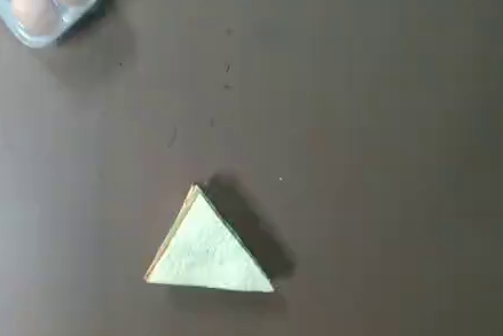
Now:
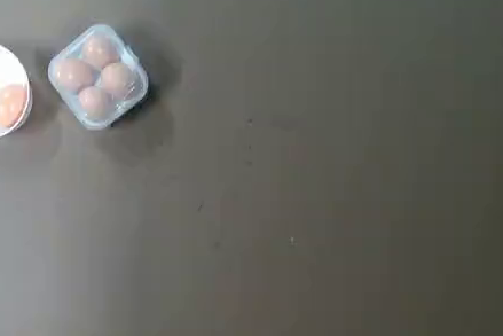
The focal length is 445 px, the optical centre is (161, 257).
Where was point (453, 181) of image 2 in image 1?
[469, 103]
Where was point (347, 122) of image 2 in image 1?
[347, 31]
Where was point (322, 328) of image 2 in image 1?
[314, 279]
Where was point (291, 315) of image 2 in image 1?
[279, 266]
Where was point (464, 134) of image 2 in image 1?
[487, 43]
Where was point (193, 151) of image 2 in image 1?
[160, 73]
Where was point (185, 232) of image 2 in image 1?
[154, 173]
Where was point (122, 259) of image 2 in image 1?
[81, 208]
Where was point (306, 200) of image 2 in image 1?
[296, 130]
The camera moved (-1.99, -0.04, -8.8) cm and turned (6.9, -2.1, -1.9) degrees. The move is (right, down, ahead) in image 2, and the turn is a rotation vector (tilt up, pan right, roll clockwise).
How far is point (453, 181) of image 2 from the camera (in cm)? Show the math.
In image 1: (469, 103)
Lens distortion: small
Corrected for the turn = (469, 103) rotated by (-6.9, 2.1, 1.9) degrees = (487, 168)
Parallax in x = 487 - 453 = 34 px
Pixels from centre = 487 - 161 = 326 px
Depth = (focal length * move right - pixels from centre * move ahead) / parallax = (445 * (-1.99) - 326 * (-8.8)) / 34 = (-885.55 - (-2868.8)) / 34 = 1983.25 / 34 = 58.3 cm
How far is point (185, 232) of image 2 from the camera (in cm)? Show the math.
In image 1: (154, 173)
Lens distortion: small
Corrected for the turn = (154, 173) rotated by (-6.9, 2.1, 1.9) degrees = (172, 228)
Parallax in x = 172 - 185 = -13 px
Pixels from centre = 172 - 161 = 11 px
Depth = (focal length * move right - pixels from centre * move ahead) / parallax = (445 * (-1.99) - 11 * (-8.8)) / (-13) = (-885.55 - (-96.8)) / (-13) = -788.75 / (-13) = 60.7 cm
